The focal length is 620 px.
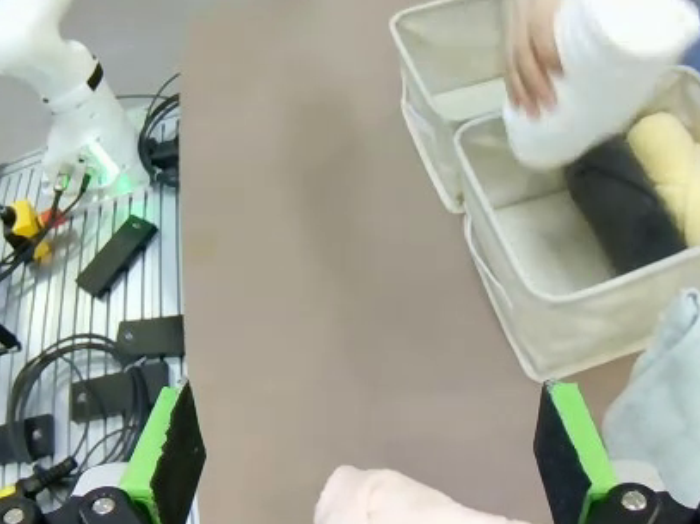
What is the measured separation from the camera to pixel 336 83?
2.896 feet

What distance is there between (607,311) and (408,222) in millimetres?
282

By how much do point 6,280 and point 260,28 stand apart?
2.071ft

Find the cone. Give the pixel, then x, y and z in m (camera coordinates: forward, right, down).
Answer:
(673, 396), at (0.388, 0.223, 0.095)

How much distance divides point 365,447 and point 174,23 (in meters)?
2.745

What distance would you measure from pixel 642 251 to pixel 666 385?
22.0 cm

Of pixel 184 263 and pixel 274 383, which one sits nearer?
pixel 274 383

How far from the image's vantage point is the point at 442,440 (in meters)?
0.558

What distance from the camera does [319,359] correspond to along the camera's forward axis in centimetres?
63.1

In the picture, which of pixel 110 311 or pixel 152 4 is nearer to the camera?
pixel 110 311

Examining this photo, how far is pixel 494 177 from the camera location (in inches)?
25.30

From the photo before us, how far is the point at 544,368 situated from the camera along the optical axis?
551 millimetres

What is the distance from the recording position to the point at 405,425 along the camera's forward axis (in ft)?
1.883

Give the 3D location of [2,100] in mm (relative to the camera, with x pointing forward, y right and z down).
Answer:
(2818, -1803, -815)

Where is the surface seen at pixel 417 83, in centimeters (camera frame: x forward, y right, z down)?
(65.4, 7.2, -19.3)

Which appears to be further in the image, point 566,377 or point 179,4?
point 179,4

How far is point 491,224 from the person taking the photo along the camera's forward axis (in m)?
0.514

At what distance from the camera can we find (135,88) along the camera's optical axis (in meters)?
2.534
